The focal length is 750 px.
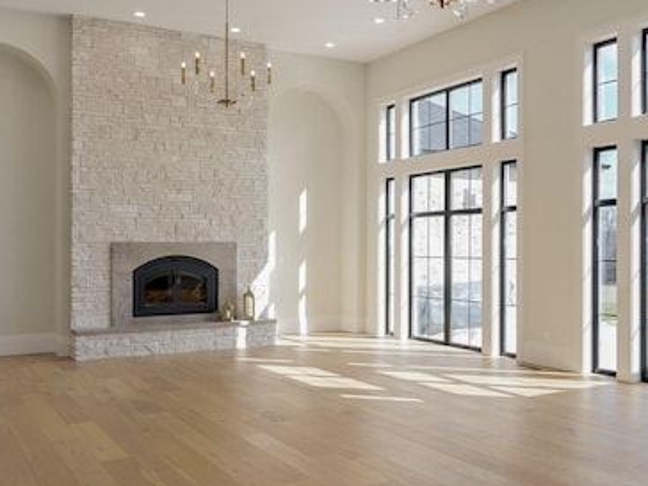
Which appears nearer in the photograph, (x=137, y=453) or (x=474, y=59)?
(x=137, y=453)

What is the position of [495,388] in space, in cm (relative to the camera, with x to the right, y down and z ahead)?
(158, 135, 677)

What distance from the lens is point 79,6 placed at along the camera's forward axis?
8.93 m

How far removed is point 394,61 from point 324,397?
573 cm

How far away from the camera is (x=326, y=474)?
439 cm

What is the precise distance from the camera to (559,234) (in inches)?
301

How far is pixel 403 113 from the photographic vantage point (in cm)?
1042

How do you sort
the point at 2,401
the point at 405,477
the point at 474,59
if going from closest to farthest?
the point at 405,477, the point at 2,401, the point at 474,59

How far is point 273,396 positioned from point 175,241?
150 inches

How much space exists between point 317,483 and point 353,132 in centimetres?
761

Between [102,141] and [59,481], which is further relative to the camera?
[102,141]

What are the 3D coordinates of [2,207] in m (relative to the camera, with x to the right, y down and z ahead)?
(-3.80, -0.43, 9.42)

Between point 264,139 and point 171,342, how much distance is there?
3021 millimetres

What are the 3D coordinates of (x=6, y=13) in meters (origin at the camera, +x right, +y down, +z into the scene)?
(-3.66, -2.68, 9.14)

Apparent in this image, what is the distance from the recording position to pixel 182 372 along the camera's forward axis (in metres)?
7.93

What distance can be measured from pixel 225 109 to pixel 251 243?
1832 mm

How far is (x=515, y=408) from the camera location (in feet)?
19.5

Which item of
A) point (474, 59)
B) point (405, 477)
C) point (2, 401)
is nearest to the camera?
point (405, 477)

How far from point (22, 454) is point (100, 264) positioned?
467 centimetres

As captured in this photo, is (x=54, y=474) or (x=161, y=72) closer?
(x=54, y=474)

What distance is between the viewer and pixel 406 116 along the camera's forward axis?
410 inches

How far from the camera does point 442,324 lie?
32.3 ft

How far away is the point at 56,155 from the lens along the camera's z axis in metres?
9.64
